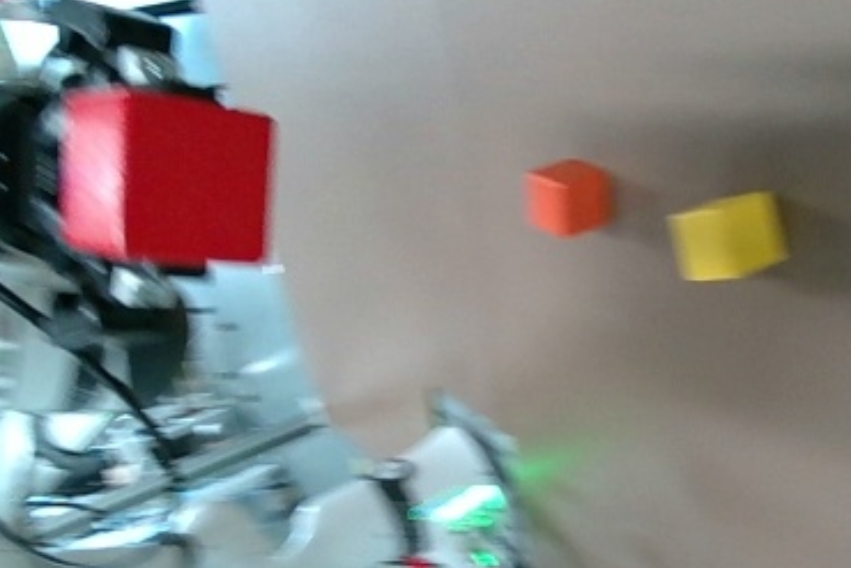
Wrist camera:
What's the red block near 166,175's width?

5.5 cm

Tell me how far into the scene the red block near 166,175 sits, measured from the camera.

29.3 cm

